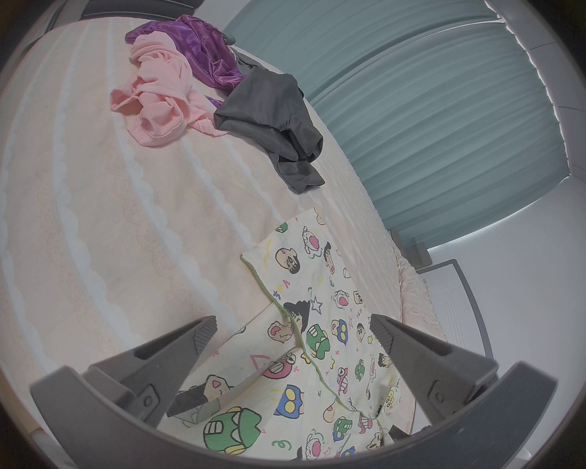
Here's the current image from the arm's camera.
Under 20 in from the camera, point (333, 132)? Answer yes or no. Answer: No
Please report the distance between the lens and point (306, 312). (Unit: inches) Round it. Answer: It's about 8 in away.
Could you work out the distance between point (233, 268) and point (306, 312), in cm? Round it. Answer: That's roughly 10 cm.
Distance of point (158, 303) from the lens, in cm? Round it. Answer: The camera is 10 cm from point (158, 303).
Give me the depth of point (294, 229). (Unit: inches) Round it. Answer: The camera is 10 in from point (294, 229).
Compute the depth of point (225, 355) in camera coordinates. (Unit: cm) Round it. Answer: 12 cm, roughly.
